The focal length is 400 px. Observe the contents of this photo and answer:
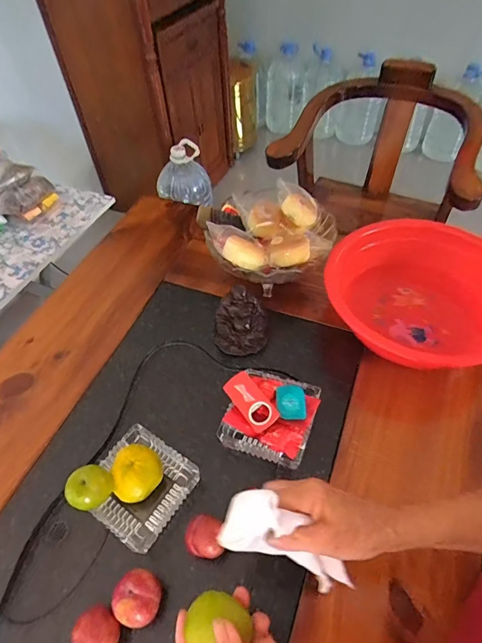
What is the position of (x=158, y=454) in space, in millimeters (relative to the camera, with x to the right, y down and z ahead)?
(-117, 188, 561)

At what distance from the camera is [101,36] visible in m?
1.370

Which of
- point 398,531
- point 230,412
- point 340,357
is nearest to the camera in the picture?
point 398,531

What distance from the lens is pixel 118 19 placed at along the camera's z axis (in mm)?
1297

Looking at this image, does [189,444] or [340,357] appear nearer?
[189,444]

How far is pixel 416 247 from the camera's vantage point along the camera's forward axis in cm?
72.2

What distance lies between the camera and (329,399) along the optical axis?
0.610 meters

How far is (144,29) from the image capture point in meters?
1.318

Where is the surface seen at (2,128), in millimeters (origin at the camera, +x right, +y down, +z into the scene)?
(-976, -788, 1626)

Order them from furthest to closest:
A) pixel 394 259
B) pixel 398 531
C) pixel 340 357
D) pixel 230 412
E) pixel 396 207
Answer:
pixel 396 207 > pixel 394 259 > pixel 340 357 > pixel 230 412 > pixel 398 531

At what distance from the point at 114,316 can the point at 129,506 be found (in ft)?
1.066

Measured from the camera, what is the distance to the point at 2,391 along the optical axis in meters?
0.635

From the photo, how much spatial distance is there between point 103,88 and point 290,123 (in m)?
1.266

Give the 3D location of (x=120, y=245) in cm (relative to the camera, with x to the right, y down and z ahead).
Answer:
(-25.8, -16.3, 84.9)

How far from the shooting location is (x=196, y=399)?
62.3 centimetres

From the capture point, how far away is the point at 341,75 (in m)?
2.052

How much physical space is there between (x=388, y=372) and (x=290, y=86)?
206.4cm

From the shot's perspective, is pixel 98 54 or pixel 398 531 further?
pixel 98 54

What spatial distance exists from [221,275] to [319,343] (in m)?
0.226

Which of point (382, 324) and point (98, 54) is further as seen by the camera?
point (98, 54)

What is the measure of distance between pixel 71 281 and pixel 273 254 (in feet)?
1.368

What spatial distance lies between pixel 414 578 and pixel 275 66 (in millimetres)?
2354

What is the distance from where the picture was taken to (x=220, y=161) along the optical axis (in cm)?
217.2
